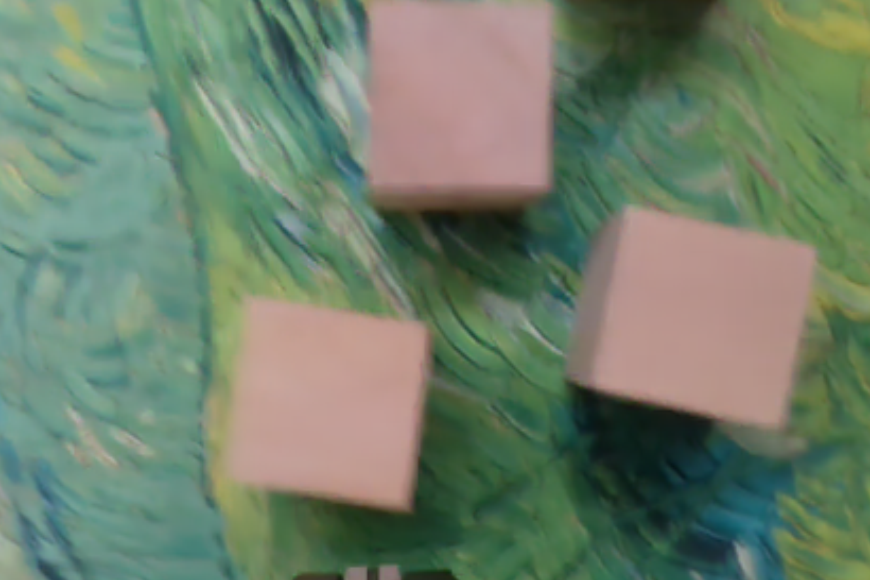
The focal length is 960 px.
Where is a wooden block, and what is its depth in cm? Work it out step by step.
Location: (461, 54)
Edge pixels: (373, 104), (551, 106)
Span in the image = √((551 − 373)² + (106 − 104)²) = 178 px
Actual span ≈ 5.6 cm
Depth = focal length × actual span ÷ span in the image = 960 × 5.6 ÷ 178 = 30.2 cm
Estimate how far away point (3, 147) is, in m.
0.363
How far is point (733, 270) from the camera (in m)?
0.302
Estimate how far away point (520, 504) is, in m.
0.362
